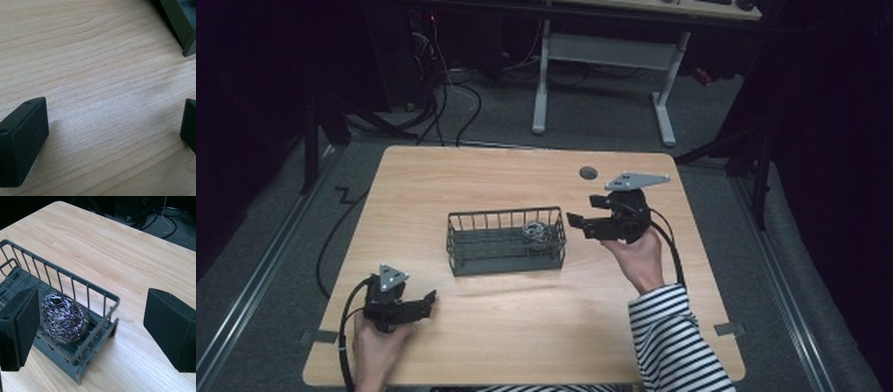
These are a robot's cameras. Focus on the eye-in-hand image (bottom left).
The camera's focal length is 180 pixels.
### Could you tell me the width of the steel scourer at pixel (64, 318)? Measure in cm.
It's about 5.5 centimeters across.

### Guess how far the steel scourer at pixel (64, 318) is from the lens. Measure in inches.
About 8.1 inches.

